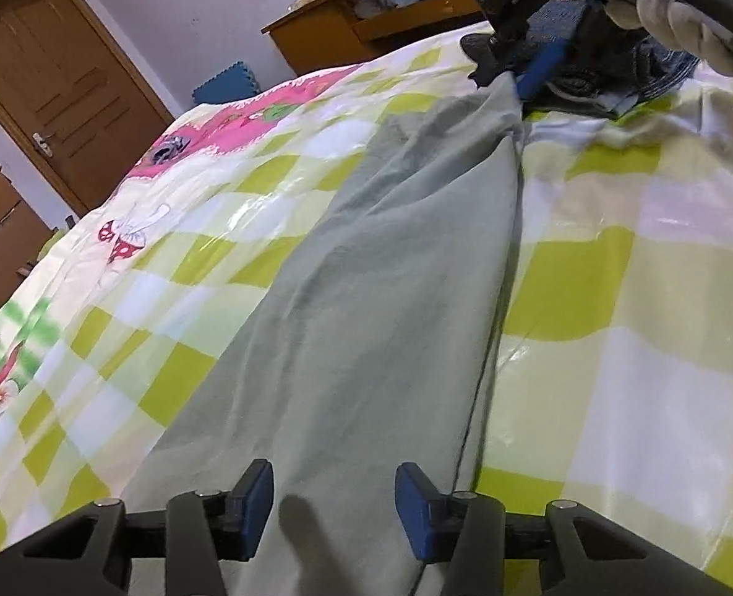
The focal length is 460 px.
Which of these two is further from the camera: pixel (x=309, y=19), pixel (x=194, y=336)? pixel (x=309, y=19)
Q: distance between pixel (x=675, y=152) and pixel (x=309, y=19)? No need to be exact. 1401 millimetres
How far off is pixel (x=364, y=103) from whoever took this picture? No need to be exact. 524 millimetres
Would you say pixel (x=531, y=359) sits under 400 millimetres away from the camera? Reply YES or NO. YES
